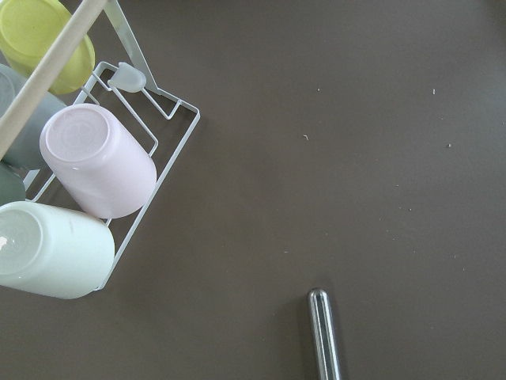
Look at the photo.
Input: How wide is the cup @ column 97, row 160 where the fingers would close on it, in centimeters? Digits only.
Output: 6.4
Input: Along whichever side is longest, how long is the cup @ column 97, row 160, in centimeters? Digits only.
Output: 10.0
